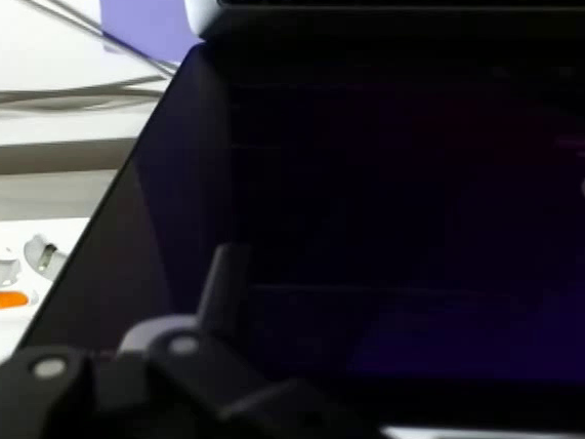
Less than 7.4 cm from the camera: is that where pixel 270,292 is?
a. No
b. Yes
a. No
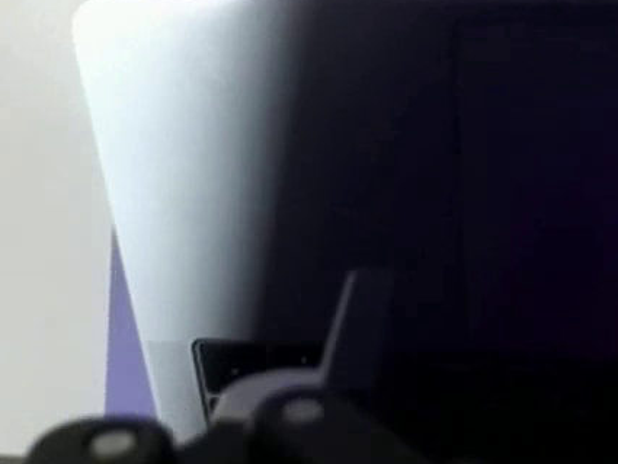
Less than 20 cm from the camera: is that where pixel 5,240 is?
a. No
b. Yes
a. No
